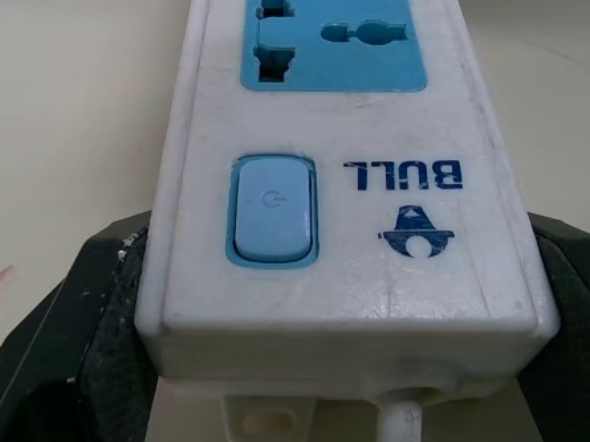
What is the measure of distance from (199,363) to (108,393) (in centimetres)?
1.3

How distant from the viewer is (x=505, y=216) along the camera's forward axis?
75 mm

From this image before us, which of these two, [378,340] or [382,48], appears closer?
[378,340]

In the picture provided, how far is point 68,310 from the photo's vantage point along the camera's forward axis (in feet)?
0.208

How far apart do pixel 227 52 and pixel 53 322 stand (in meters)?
0.055

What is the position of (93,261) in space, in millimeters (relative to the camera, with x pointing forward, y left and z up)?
(70, 27, -5)

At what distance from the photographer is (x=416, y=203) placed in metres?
0.076

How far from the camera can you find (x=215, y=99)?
0.284 ft

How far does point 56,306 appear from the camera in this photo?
64mm

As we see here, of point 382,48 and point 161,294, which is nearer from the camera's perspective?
point 161,294

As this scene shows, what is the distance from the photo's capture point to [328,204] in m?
0.076

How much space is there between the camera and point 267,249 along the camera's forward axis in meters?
0.071

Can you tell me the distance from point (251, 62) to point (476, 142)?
0.041 m

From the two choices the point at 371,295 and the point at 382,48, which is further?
the point at 382,48

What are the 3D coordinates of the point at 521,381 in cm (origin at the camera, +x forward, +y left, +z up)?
(8.1, -3.4, -2.4)

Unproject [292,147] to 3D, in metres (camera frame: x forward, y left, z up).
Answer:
(0.081, 0.000, 0.012)

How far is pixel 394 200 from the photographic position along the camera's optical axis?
76mm

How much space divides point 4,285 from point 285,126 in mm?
69

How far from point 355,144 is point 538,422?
4.9cm

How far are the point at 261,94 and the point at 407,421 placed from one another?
2.18 inches

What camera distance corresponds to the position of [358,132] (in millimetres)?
83
